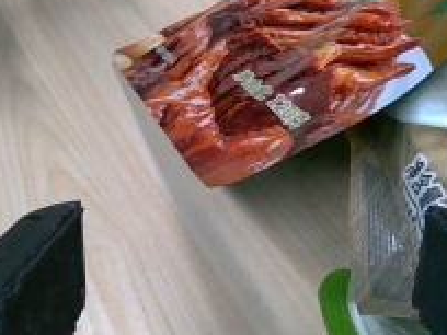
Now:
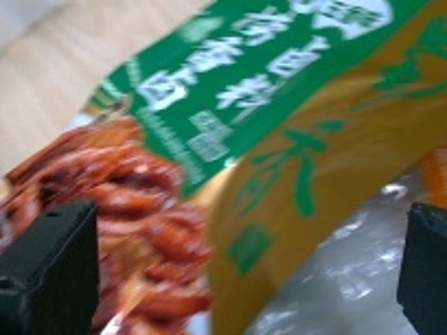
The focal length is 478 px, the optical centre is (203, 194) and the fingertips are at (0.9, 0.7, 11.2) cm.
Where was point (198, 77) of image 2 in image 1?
out of view
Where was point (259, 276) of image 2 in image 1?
out of view
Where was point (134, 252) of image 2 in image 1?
[320, 38]
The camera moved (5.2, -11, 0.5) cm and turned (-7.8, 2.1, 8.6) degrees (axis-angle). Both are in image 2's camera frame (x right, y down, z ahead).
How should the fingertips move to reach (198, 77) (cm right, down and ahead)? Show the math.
Same point in image 1: out of view, so can't triangulate
Depth ≈ 21.2 cm
Right of the camera = (x - centre x) · depth / focal length = (198 - 203) · 21.2 / 478 = -0.2 cm
Down from the camera = (y - centre y) · depth / focal length = (77 - 194) · 21.2 / 478 = -5.2 cm
Offset = (right, down, depth) - fingertips = (-0.2, -5.2, 21.2) - (0.9, 0.7, 11.2) = (-1.1, -5.9, 10.0) cm
Between the fingers? no
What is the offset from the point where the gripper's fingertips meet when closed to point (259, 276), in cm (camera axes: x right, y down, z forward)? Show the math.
Same point in image 1: out of view, so can't triangulate
Depth ≈ 14.0 cm
Right of the camera = (x - centre x) · depth / focal length = (259 - 203) · 14.0 / 478 = 1.6 cm
Down from the camera = (y - centre y) · depth / focal length = (276 - 194) · 14.0 / 478 = 2.4 cm
Offset = (right, down, depth) - fingertips = (1.6, 2.4, 14.0) - (0.9, 0.7, 11.2) = (0.7, 1.7, 2.8) cm
Between the fingers? no
